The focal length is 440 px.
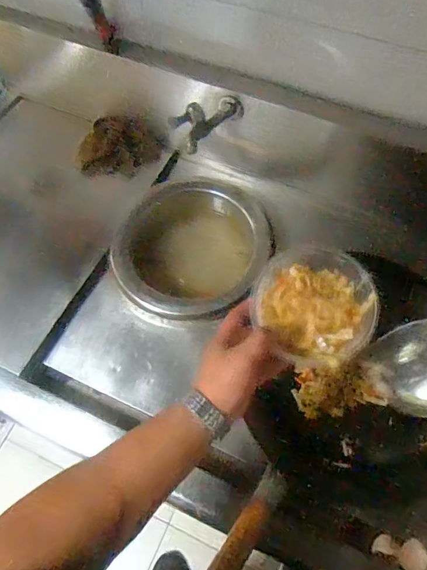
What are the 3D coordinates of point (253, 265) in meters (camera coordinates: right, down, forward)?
(0.078, -0.038, 0.835)

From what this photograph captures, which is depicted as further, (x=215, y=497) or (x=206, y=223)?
(x=206, y=223)

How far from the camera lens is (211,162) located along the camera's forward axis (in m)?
0.939

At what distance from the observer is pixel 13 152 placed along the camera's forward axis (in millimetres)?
1111

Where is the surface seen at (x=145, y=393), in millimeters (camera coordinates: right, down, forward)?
(-119, 191, 788)

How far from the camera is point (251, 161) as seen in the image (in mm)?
961

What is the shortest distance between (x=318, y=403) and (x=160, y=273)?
35.8 centimetres

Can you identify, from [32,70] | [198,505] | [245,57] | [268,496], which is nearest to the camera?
[268,496]

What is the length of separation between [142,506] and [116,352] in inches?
15.76

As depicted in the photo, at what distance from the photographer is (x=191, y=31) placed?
31.67 inches

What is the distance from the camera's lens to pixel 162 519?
127.4 cm

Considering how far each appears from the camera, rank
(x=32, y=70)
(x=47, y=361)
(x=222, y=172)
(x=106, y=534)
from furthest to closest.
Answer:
(x=32, y=70) → (x=222, y=172) → (x=47, y=361) → (x=106, y=534)

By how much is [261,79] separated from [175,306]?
0.498 metres

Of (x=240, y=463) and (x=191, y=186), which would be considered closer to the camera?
(x=240, y=463)

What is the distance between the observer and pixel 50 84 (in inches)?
45.08

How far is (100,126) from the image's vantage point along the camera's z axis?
93.2 cm

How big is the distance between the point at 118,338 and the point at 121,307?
54 millimetres

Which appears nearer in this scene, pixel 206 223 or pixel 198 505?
pixel 198 505

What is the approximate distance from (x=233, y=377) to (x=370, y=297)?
0.583 feet

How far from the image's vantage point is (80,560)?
0.377 metres

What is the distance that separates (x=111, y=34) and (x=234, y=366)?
0.627 metres

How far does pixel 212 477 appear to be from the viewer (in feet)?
2.161

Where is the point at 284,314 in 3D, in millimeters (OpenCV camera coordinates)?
(82, 34, 503)
